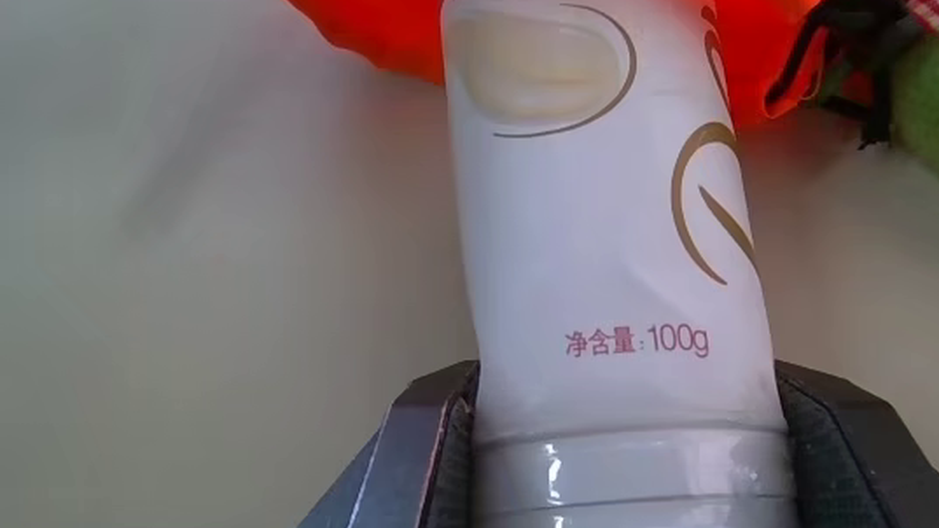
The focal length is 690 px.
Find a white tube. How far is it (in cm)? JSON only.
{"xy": [632, 425], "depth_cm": 7.7}
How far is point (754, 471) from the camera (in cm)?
7.7
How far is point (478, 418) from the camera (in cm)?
8.9
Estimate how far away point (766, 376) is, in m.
0.09
